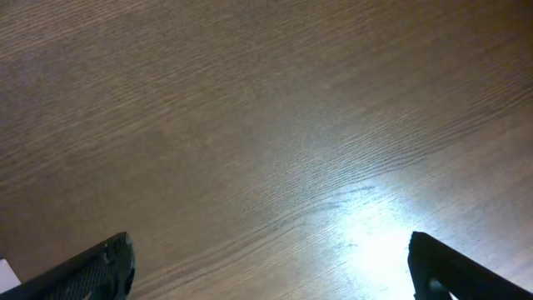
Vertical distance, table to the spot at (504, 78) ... 0.00 meters
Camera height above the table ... 0.28 meters
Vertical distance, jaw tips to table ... 0.19 meters
